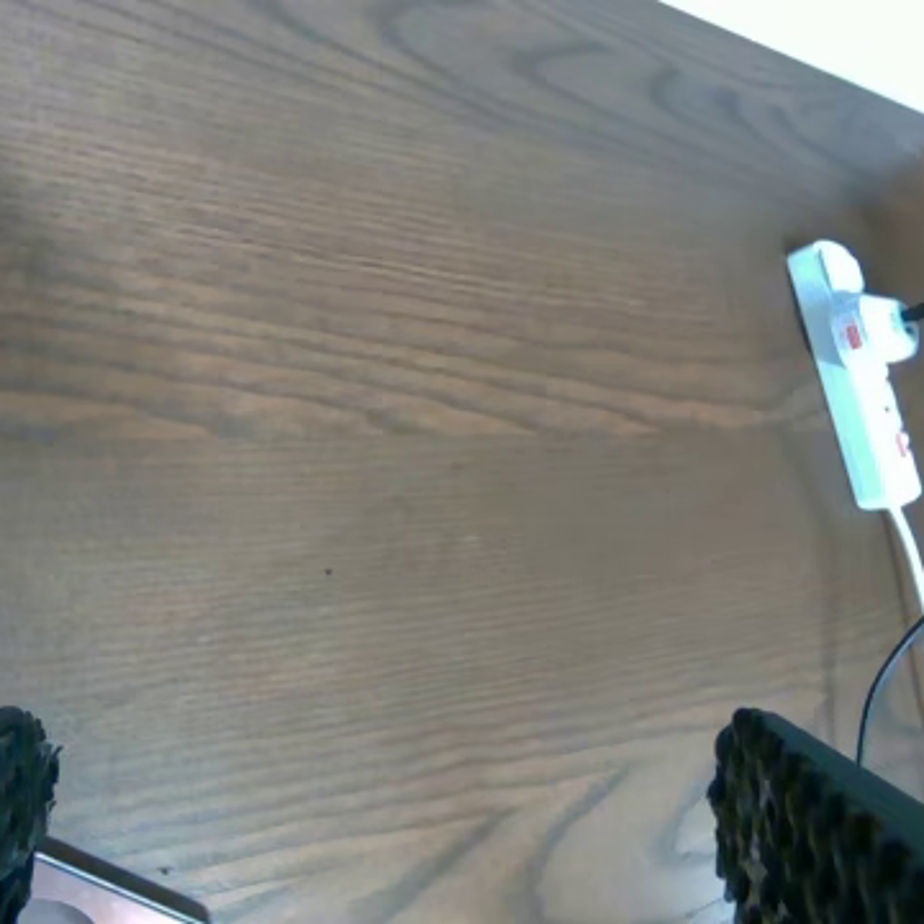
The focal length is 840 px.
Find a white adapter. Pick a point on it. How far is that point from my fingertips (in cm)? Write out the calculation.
Where the fingertips would meet: pixel (381, 757), depth ≈ 9.5 cm
White adapter: pixel (858, 332), depth ≈ 59.4 cm
Forward = object depth - fingertip depth = 59.4 - 9.5 = 49.9 cm
Right of the fingertips ≈ 33.7 cm
Down from the fingertips ≈ -12.7 cm
Straight-line distance = √(forward² + right² + down²) = √(49.9² + 33.7² + (-12.7)²) = 61.5 cm
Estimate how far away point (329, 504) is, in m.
0.374
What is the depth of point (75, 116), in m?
0.356
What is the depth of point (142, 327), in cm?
34.8
